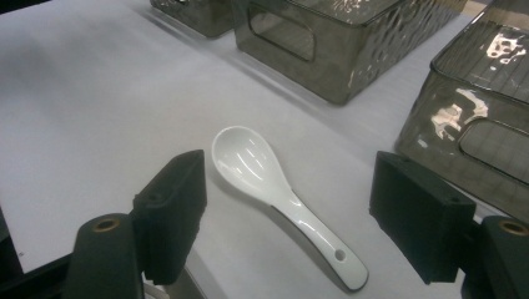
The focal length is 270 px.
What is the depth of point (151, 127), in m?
0.241
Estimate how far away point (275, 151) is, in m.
0.219
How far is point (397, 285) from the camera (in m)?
0.155
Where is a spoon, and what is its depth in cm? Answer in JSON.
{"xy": [247, 163], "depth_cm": 19.7}
